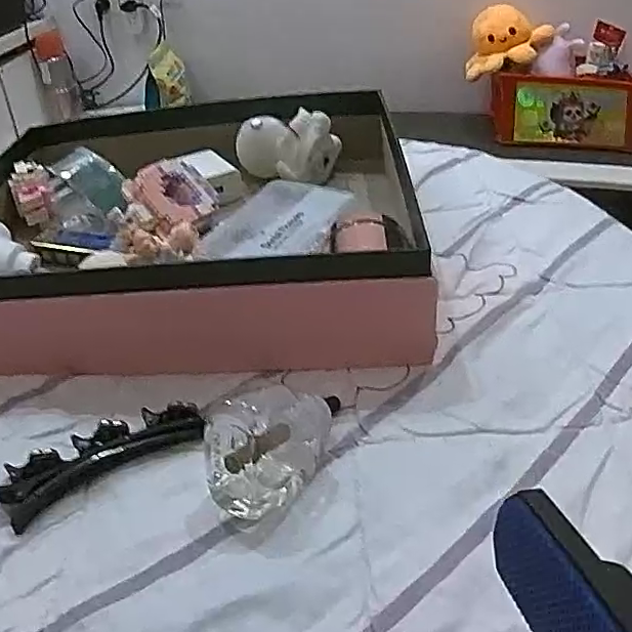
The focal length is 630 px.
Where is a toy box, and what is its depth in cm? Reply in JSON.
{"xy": [565, 107], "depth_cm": 111.3}
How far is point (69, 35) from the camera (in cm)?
151.6
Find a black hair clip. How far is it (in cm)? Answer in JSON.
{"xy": [95, 455], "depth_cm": 25.1}
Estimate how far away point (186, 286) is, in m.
0.270
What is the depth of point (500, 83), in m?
1.136
